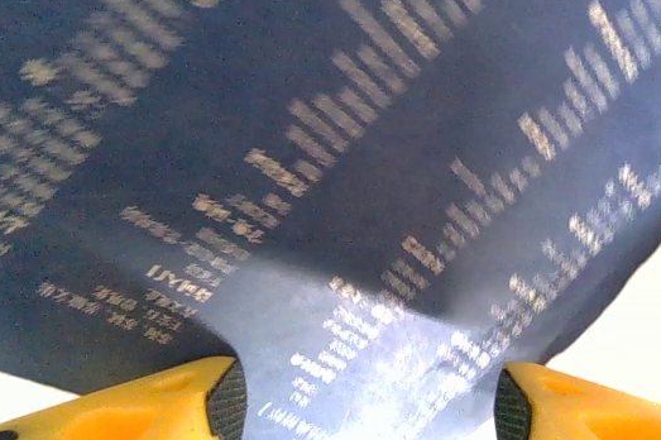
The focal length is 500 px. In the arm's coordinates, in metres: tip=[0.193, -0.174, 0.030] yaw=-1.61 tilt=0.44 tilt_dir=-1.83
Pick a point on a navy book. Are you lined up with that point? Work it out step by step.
Navy book: pixel (348, 123)
Where the gripper would land: (351, 333)
Error right in the picture ≈ 0.001 m
Error up in the picture ≈ 0.045 m
Picture right, in the arm's axes = (cos(yaw), sin(yaw)) = (cos(-1.61), sin(-1.61)) = (-0.039, -0.999)
Picture up, in the arm's axes = (-sin(yaw), cos(yaw)) = (0.999, -0.039)
Move = error right * picture right + error up * picture up = 0.001 * (-0.039, -0.999) + 0.045 * (0.999, -0.039) = (0.045, -0.003) m
Goal = tip + move = (0.193, -0.174) + (0.045, -0.003) = (0.238, -0.177) m
Length of the move = sqrt(0.045^2 + (-0.003)^2) = 0.045 m
Lined up (within 0.02 m)? 0.045 >= 0.02, so no
